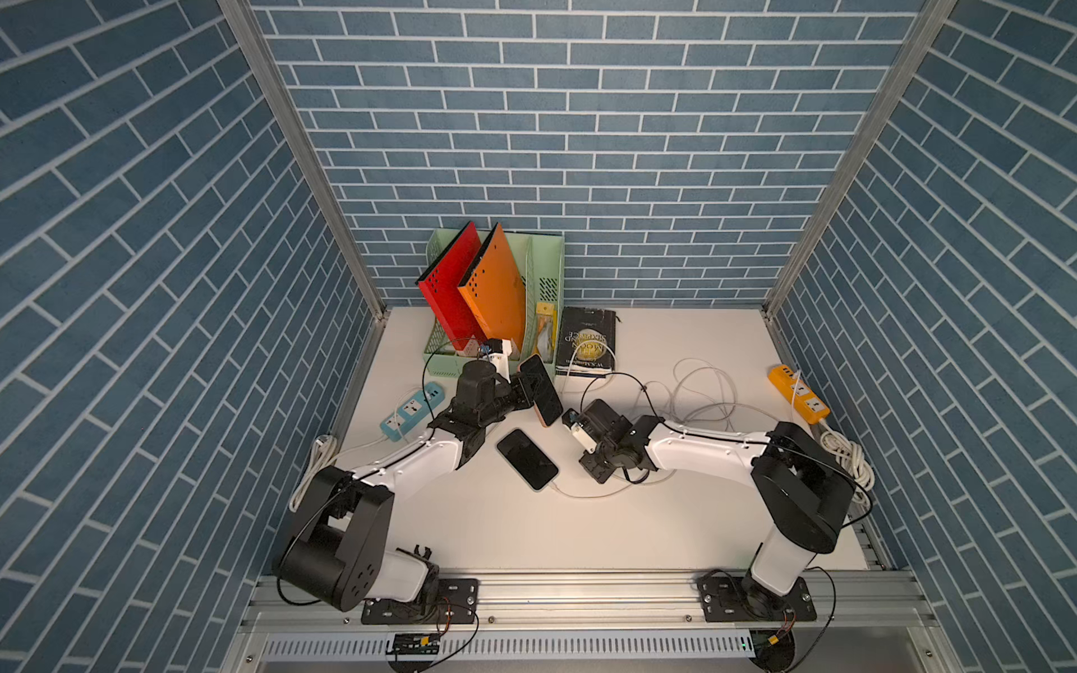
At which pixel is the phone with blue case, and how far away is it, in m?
(536, 468), 0.911 m
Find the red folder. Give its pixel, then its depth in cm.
(439, 285), 88.7 cm
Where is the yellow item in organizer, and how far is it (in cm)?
(546, 315), 118.8 cm
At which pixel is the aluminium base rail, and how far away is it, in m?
(580, 624), 0.739 m
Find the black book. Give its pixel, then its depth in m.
(587, 349), 1.102 m
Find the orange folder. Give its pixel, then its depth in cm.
(488, 284), 88.6 cm
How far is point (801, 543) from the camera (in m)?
0.492
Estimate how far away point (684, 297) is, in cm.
125.0
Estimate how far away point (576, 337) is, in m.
1.130
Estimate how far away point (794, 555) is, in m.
0.550
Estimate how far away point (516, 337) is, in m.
1.057
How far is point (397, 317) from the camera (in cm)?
122.4
